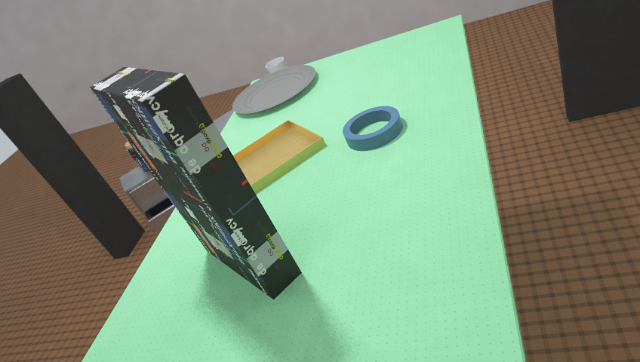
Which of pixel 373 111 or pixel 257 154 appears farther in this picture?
pixel 257 154

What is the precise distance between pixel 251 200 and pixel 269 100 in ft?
2.102

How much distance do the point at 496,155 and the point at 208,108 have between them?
2.557 metres

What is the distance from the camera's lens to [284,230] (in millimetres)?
729

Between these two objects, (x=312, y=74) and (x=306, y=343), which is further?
(x=312, y=74)

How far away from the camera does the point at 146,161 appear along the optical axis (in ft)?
2.124

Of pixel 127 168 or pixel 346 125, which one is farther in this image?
pixel 127 168

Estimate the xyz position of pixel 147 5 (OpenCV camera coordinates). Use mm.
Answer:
(-1365, -1389, 3811)

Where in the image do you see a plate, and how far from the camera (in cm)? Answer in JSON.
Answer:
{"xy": [274, 89], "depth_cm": 121.3}

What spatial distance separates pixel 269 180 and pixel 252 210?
0.944ft

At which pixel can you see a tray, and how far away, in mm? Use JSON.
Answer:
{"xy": [277, 154], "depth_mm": 929}

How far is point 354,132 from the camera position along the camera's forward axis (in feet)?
2.861

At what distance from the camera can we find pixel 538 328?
1.371 meters

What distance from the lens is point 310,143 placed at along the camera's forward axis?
911mm

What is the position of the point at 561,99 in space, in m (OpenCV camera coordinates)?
(1.098, -0.373, 2.193)

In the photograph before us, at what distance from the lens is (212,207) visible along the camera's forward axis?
53.4 centimetres

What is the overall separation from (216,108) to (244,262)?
11.198 feet

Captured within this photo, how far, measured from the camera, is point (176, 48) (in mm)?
3999

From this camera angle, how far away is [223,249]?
0.651 m
